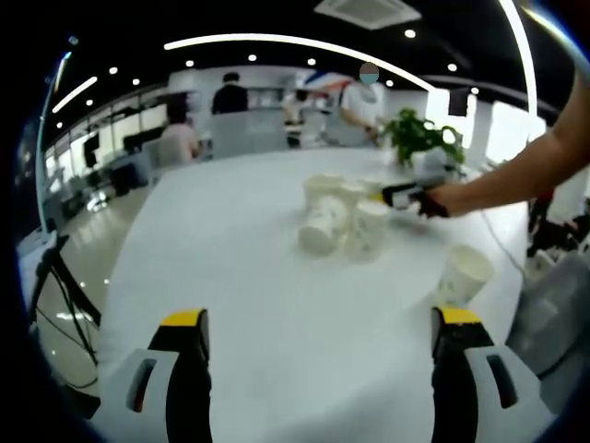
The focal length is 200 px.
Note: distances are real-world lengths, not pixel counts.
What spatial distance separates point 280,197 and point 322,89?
206.57 inches

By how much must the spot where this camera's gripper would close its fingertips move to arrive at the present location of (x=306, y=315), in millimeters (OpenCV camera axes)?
(-8, 56, 96)

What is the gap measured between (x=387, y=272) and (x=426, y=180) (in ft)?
0.644

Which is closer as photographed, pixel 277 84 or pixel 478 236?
pixel 478 236

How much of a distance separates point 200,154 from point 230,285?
1893mm

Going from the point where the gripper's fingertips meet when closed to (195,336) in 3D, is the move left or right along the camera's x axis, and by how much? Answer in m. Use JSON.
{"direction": "left", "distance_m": 0.055}

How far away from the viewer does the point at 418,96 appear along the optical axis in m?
4.081

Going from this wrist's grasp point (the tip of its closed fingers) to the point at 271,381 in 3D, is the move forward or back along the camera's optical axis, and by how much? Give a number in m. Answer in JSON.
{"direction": "forward", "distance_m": 0.021}

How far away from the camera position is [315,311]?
22.5cm

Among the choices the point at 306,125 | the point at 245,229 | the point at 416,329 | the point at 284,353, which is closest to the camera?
the point at 284,353

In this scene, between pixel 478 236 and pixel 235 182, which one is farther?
pixel 235 182

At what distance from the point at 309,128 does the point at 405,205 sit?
2.552m

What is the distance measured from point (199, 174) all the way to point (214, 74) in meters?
4.560

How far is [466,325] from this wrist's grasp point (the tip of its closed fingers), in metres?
0.098

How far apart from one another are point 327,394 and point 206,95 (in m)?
5.189

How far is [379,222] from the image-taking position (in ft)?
0.910

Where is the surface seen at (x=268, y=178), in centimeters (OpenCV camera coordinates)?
(-15.5, -16.3, 63.6)

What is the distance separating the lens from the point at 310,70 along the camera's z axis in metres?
3.960

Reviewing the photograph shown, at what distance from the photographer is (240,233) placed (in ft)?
1.169

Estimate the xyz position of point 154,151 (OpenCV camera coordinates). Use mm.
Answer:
(-1521, -711, 1292)

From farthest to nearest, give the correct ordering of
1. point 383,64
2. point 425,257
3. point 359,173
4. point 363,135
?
point 383,64 > point 363,135 > point 359,173 > point 425,257

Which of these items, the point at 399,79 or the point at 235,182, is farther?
the point at 399,79

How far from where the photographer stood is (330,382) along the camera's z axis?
0.487 feet

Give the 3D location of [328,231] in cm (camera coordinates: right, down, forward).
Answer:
(2.1, 0.6, 30.1)

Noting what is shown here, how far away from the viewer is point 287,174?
668 mm

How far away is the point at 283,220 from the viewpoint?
40.7cm

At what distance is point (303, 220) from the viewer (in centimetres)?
41.1
